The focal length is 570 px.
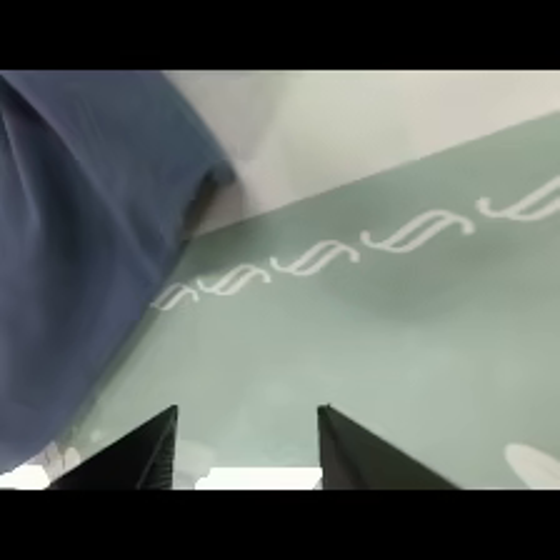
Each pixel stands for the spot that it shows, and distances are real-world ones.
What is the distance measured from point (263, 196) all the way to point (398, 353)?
0.070 m

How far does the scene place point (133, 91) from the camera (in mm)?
208

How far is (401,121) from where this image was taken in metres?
0.161

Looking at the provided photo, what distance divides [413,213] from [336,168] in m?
0.028

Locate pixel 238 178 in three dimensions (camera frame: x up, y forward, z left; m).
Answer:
(0.046, 0.200, 0.002)

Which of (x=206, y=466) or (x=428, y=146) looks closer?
(x=428, y=146)

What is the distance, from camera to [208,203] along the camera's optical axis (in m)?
0.212

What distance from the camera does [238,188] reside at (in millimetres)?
202

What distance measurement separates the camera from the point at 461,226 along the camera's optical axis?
0.535 ft

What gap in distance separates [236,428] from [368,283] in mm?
100

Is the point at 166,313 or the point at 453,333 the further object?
the point at 166,313

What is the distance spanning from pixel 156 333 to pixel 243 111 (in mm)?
111

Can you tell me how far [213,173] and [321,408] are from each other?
91mm

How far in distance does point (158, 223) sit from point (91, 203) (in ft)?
0.123

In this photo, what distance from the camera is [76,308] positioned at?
0.907 ft

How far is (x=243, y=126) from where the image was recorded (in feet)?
0.625

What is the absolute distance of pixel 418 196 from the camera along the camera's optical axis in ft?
0.546

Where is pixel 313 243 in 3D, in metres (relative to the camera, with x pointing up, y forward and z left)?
(0.023, 0.193, -0.024)

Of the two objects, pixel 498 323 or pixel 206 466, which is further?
pixel 206 466

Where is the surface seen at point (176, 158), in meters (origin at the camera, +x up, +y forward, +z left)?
(0.056, 0.209, 0.024)

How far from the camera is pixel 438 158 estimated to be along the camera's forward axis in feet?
0.522
